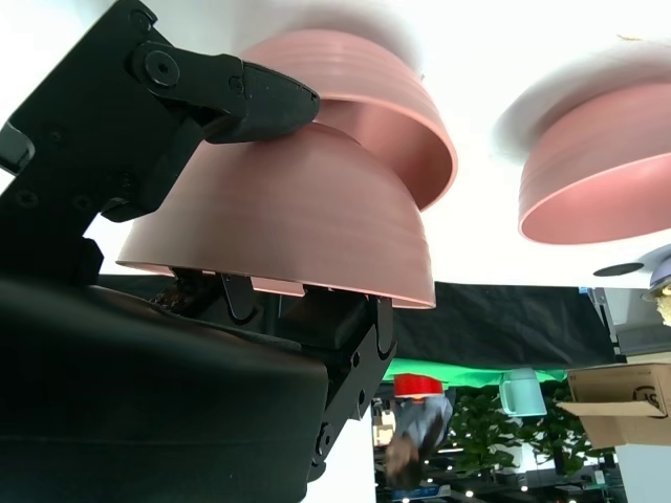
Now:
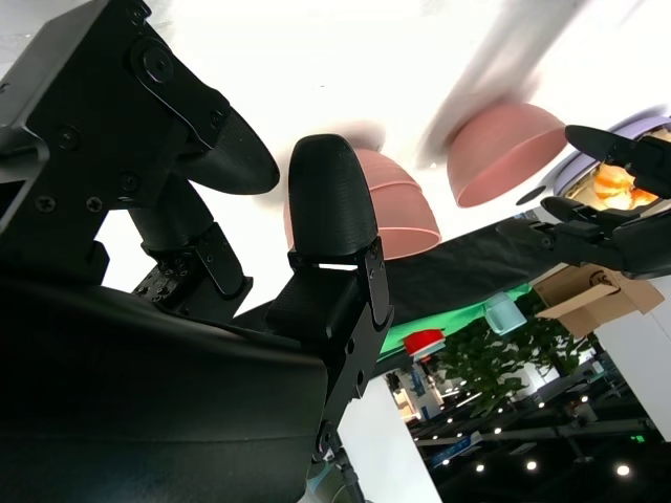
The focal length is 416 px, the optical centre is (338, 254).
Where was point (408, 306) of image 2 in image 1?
[414, 342]
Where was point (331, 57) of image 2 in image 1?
out of view
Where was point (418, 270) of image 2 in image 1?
[443, 306]
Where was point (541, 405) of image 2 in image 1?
[524, 488]
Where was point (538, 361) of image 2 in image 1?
[539, 446]
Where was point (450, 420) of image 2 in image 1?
[425, 462]
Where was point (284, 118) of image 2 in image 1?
out of view
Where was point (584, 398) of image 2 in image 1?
[572, 501]
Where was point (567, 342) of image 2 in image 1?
[578, 440]
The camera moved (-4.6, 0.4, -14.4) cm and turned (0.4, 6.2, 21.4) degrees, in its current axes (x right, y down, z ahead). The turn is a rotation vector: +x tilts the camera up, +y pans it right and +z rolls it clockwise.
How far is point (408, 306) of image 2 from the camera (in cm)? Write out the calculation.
Same point in image 1: (414, 342)
Lens distortion: small
With the camera's turn undone = (414, 342) rotated by (-0.4, -6.2, -21.4) degrees = (396, 318)
Parallax in x = 396 - 408 = -12 px
Pixels from centre = 396 - 338 = 58 px
Depth = (focal length * move right - pixels from centre * move ahead) / parallax = (416 * (-4.6) - 58 * (-14.4)) / (-12) = (-1913.6 - (-835.2)) / (-12) = -1078.4 / (-12) = 89.9 cm
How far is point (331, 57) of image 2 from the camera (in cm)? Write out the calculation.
Same point in image 1: out of view, so can't triangulate
Depth by eye ≈ 25.7 cm
